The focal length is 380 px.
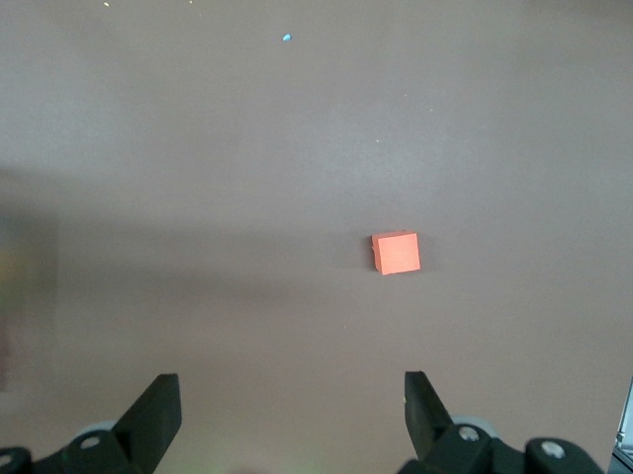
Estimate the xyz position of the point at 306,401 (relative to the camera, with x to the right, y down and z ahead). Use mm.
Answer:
(-23, 299, 698)

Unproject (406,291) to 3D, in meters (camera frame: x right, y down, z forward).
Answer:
(0.154, 0.094, 0.676)

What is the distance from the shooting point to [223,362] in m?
0.69

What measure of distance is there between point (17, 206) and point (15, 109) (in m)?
0.16

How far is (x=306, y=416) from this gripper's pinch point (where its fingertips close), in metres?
0.60

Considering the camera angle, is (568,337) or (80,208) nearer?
(80,208)

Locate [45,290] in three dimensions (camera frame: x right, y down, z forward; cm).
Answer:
(-47.9, 9.2, 66.3)

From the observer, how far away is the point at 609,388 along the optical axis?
70.4 cm

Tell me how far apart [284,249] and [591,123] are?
0.56 metres

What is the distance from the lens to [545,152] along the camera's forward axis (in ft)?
2.13

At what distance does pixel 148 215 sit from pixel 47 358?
1.058ft

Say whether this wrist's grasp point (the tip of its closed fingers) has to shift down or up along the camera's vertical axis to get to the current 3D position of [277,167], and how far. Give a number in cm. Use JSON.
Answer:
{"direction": "up", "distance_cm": 18.0}

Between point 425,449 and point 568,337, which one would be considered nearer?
point 425,449

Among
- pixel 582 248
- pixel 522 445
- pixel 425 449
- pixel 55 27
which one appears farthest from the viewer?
pixel 522 445

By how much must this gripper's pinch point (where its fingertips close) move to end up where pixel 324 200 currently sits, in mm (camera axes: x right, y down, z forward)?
(21, -124, 490)

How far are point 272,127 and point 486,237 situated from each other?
1.354ft

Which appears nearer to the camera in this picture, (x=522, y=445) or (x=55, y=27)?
(x=55, y=27)

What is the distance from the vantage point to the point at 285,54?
24.51 inches

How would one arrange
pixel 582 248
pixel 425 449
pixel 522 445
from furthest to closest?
pixel 522 445 > pixel 582 248 > pixel 425 449

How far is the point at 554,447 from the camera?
0.312 feet

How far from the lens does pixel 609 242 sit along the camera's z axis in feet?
2.19

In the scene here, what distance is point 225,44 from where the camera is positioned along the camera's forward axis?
2.028 ft

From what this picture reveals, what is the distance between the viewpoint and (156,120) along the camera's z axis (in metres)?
0.63

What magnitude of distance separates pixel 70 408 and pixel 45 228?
33.0 cm

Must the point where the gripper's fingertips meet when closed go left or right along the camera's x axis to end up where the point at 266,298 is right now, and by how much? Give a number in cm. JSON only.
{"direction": "left", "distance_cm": 8.1}

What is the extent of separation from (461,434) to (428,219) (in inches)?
22.93

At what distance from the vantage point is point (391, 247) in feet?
1.98
